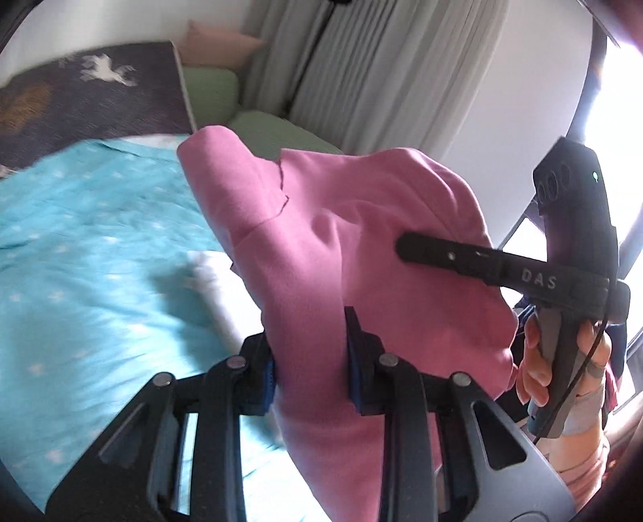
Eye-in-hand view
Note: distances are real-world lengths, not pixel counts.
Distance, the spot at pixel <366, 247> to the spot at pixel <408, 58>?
Approx. 33.6 inches

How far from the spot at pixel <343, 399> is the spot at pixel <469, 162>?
Approx. 36.6 inches

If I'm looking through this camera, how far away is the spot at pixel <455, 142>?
Approx. 27.9 inches

